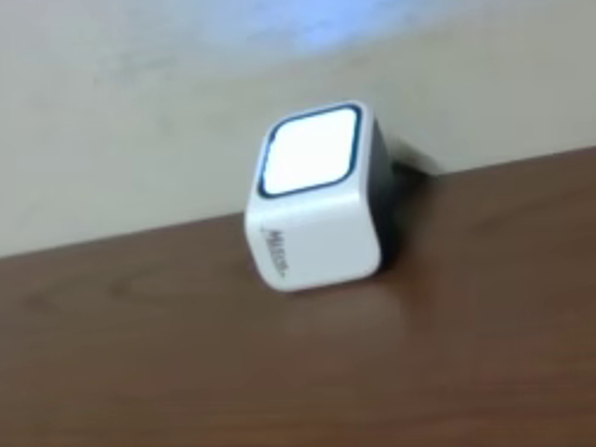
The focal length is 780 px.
Work out how far the spot at pixel 68,92 is from the camera's viewpoint. In cm, please. Return JSON. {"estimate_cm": 71.0}
What's the distance from my viewpoint to the spot at pixel 436,182, in cm? Return JSON. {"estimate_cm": 62.8}
Measured from the camera, is the spot at pixel 135,280 farther than the spot at pixel 298,429? Return JSON. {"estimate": true}
Which is nearer to us in this shot, the spot at pixel 522,316 or the spot at pixel 65,347? Return JSON. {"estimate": "spot at pixel 522,316"}
